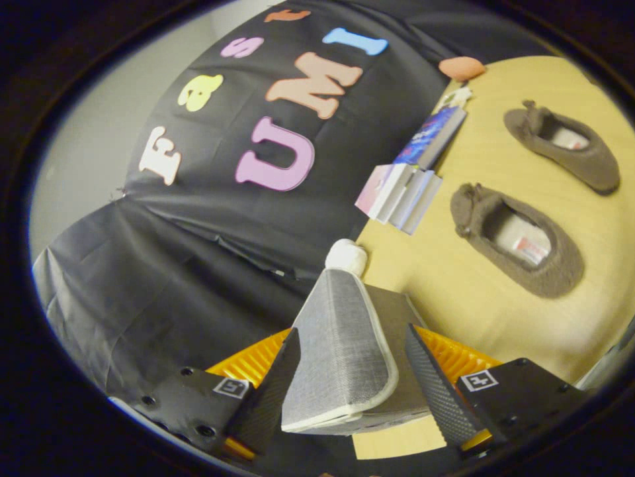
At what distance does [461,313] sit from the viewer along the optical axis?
23.8 cm

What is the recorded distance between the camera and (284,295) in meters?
0.920

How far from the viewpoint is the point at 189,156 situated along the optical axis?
0.835m

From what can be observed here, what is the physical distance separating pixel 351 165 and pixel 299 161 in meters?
0.216

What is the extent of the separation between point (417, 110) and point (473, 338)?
1.004 metres

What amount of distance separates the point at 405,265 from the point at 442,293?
0.498ft

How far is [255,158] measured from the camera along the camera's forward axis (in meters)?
0.849

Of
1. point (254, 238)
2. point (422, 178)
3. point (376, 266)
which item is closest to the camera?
point (422, 178)

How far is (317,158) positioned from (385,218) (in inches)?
20.66

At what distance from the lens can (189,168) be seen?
858 mm

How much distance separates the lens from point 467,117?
1.363ft

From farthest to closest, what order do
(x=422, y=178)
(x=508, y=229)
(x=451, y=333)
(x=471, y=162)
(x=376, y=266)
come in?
1. (x=376, y=266)
2. (x=422, y=178)
3. (x=471, y=162)
4. (x=451, y=333)
5. (x=508, y=229)

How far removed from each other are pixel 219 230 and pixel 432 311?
38.13 inches

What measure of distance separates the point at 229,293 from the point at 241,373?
0.813 metres

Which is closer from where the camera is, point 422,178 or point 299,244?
point 422,178

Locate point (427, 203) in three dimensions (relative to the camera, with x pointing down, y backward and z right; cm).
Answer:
(-9.7, -44.7, 25.0)

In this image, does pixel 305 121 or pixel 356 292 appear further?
pixel 305 121

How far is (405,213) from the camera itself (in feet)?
1.520

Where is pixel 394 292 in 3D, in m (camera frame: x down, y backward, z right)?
(0.113, -0.366, 0.138)

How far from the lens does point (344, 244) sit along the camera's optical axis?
64.8cm

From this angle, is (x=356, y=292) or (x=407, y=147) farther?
(x=407, y=147)

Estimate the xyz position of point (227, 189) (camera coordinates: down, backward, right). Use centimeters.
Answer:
(-25.1, -90.6, -41.1)

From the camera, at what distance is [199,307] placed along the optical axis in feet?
2.216
